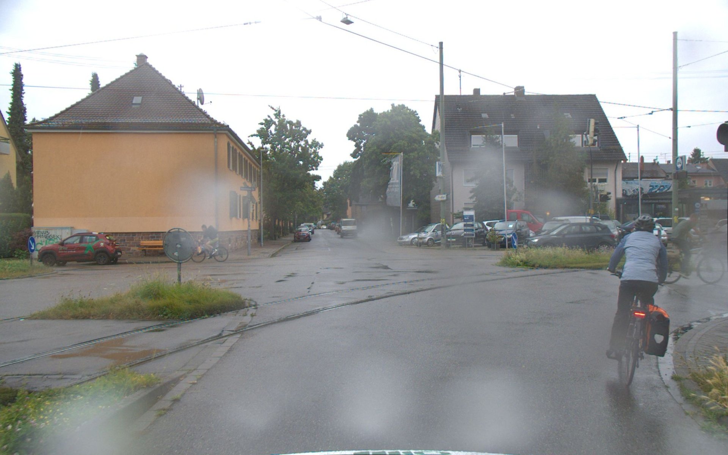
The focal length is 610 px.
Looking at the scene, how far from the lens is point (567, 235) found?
89.8 ft

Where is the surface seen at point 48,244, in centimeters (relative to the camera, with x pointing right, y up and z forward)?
(-1726, -105, 3285)

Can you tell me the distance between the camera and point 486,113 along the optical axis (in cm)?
5980

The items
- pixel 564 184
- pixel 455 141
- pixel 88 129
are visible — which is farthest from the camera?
pixel 455 141

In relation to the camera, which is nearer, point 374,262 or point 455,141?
point 374,262

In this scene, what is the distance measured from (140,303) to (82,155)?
2620 cm

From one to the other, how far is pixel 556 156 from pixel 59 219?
3887 centimetres

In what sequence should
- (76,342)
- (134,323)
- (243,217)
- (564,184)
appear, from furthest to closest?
(564,184)
(243,217)
(134,323)
(76,342)

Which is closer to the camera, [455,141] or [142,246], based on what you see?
[142,246]

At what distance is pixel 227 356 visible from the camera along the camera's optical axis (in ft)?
23.9

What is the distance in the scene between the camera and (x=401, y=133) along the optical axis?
52113mm

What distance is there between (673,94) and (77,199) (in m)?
33.9

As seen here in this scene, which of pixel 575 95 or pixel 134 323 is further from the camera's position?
pixel 575 95

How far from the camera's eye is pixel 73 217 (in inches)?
1319

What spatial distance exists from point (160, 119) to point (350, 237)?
4135 centimetres

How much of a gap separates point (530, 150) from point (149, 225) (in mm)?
35323

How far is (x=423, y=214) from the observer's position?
7096 cm

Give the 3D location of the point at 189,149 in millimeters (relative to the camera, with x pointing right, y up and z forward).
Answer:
(-10031, 3916, 34044)

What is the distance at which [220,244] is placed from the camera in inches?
1140

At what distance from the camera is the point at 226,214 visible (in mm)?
34310

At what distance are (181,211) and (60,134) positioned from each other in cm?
760

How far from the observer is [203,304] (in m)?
11.0

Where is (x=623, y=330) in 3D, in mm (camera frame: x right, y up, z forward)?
(2655, -1063, 6413)
